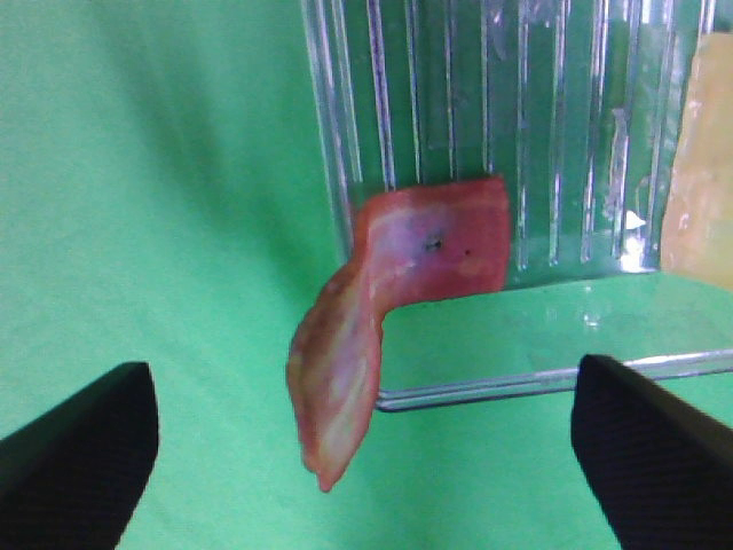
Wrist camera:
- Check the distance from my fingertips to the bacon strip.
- Right now, the bacon strip is 7.4 cm from the gripper tips.
